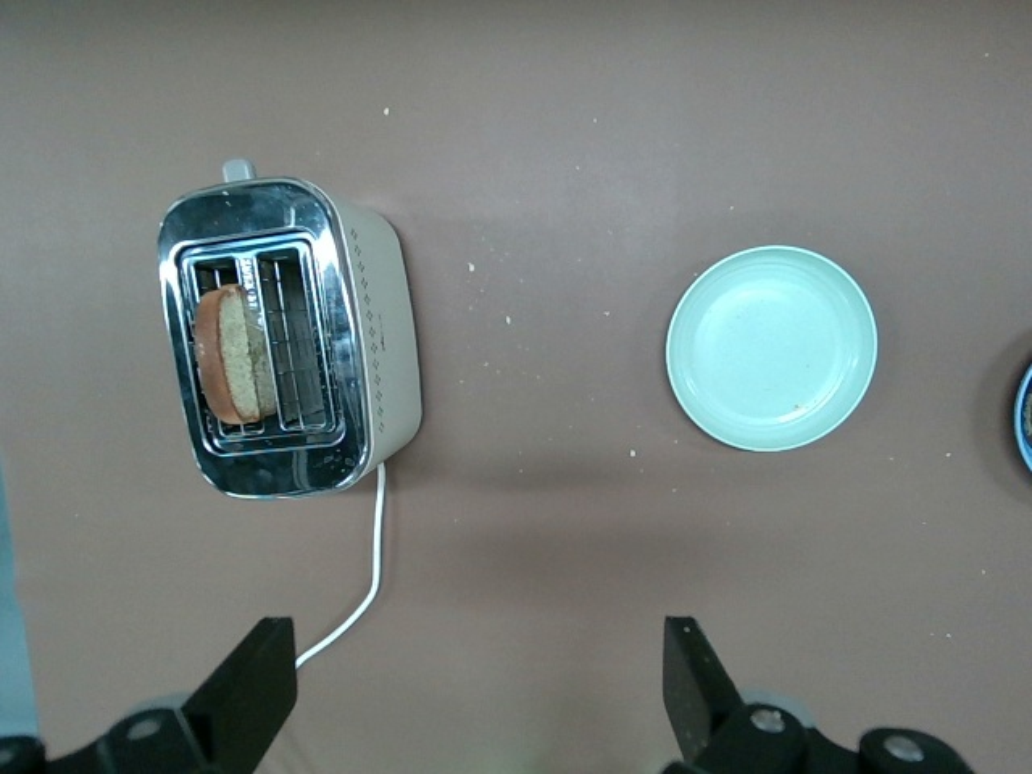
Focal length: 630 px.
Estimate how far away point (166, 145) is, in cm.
65.1
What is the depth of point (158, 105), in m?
0.646
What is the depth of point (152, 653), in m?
0.738
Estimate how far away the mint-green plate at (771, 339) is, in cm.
59.1
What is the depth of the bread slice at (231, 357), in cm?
45.9
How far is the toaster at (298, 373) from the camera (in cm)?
47.8
